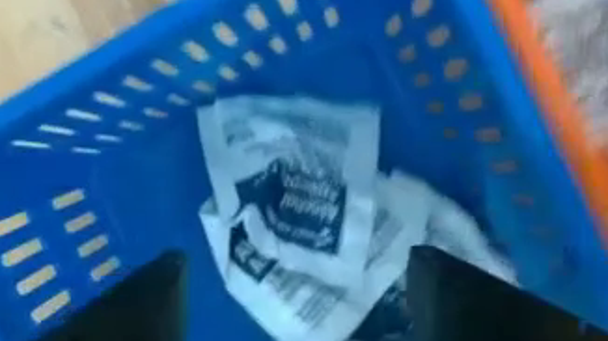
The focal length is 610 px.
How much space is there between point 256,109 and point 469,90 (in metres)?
0.055

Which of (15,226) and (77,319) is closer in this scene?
(77,319)

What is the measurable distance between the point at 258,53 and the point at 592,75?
0.256ft

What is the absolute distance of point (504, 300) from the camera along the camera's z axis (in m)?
0.084

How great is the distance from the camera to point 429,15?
0.117 meters

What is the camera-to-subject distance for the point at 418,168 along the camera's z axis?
0.160 metres

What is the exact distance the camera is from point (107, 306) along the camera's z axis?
3.02 inches

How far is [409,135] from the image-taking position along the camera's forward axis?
15.9 centimetres

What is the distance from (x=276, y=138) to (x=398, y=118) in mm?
32

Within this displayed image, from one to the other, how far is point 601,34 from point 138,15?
114mm

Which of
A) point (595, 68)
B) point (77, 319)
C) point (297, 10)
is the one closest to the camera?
point (77, 319)

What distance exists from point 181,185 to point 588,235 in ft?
0.329

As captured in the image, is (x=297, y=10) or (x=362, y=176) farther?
(x=362, y=176)

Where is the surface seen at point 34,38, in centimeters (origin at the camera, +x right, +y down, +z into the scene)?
(-7.6, -3.7, 16.3)

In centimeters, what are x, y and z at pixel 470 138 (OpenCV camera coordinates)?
(3.7, -0.7, 14.2)

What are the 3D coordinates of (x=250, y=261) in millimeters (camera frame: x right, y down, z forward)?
(-13, 22, 149)

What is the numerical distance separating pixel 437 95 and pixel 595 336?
7.9 centimetres

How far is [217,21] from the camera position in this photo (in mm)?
111

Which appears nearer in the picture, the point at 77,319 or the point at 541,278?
the point at 77,319

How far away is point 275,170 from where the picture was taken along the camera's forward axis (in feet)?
0.494

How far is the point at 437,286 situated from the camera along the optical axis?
0.095m

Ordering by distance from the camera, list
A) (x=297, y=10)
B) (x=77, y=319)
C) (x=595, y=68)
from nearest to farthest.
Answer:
(x=77, y=319), (x=297, y=10), (x=595, y=68)

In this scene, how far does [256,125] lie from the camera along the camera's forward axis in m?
0.152
